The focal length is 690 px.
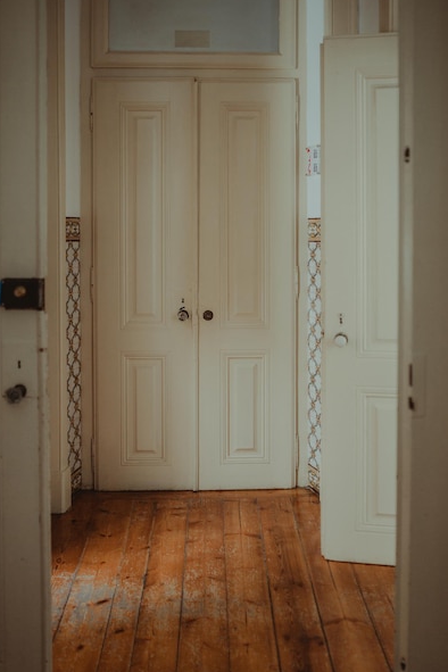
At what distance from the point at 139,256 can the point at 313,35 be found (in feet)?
5.42

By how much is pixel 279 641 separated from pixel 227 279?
2239 millimetres

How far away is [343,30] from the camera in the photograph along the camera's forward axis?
3267 mm

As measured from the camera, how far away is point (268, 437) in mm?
4146

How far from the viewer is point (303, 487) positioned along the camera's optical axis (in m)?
4.17

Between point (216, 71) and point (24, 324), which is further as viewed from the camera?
point (216, 71)

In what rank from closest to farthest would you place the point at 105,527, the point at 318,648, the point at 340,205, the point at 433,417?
the point at 433,417
the point at 318,648
the point at 340,205
the point at 105,527

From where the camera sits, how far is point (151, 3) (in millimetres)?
4041

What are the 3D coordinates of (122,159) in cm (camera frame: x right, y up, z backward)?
(-60, 104, -406)

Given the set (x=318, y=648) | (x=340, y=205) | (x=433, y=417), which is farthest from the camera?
(x=340, y=205)

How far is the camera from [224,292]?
411cm

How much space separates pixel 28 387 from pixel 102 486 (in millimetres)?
2446

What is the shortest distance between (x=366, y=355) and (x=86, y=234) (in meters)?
1.94

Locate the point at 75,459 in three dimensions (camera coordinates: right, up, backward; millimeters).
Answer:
(-893, -745, -4113)

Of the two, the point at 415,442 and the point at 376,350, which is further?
the point at 376,350

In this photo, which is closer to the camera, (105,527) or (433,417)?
(433,417)

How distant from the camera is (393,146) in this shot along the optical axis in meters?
2.91

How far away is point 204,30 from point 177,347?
188 centimetres

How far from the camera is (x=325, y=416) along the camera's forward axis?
9.92ft

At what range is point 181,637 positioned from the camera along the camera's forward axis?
2398 millimetres

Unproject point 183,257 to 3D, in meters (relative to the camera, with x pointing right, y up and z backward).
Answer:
(-0.24, 0.47, -4.10)

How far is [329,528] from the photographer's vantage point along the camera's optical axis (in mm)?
3065

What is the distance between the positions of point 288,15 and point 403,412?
10.2 feet
